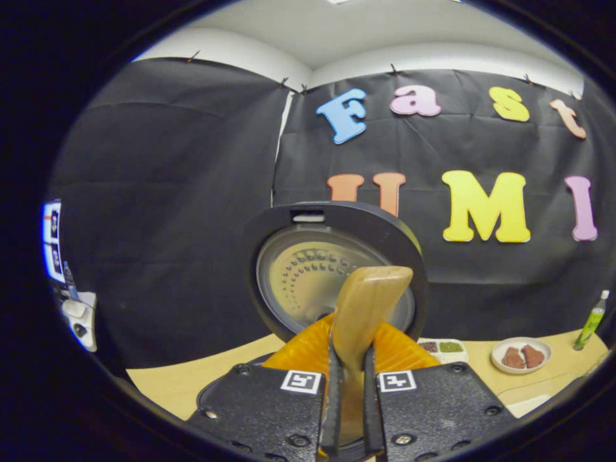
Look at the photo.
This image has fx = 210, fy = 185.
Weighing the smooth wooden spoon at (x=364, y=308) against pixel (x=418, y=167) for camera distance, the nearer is the smooth wooden spoon at (x=364, y=308).
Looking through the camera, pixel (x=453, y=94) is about 53.6 cm away.
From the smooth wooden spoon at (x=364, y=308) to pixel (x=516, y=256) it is 77.2 cm.
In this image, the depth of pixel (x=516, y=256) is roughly 43.3 cm.
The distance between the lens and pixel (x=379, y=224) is 13.5 cm.
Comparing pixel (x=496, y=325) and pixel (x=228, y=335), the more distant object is pixel (x=228, y=335).
